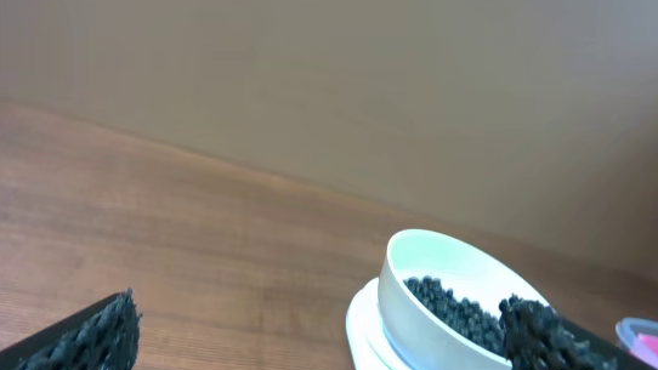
The depth at point (357, 313) is 14.7 in.
A string stretched from point (357, 240) to point (630, 157) would measure 22.7 in.
The distance between the lens and point (357, 240) is 21.6 in.
